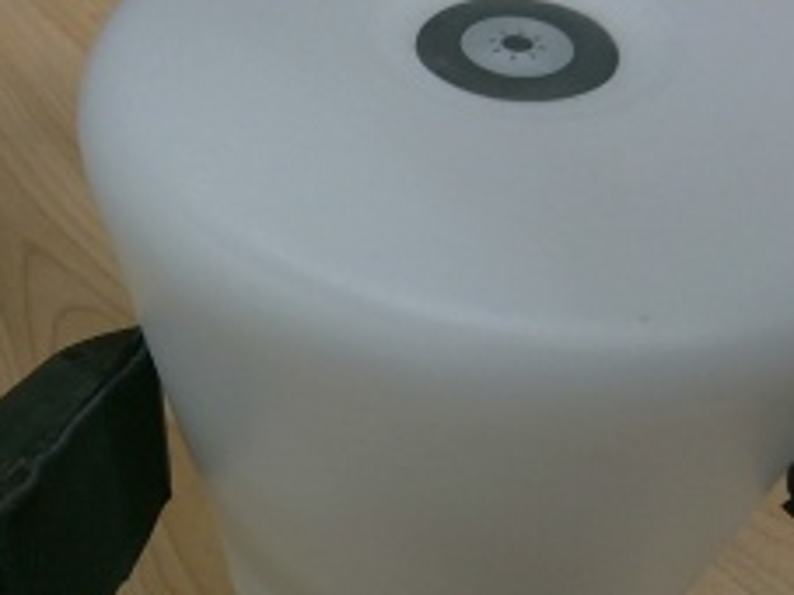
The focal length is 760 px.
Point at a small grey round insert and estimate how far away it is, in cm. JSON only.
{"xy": [522, 50], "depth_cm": 6.5}
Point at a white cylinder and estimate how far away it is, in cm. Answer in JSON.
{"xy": [526, 299], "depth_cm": 4.9}
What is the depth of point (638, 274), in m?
0.051
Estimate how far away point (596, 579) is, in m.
0.069
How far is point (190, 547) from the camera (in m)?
0.163
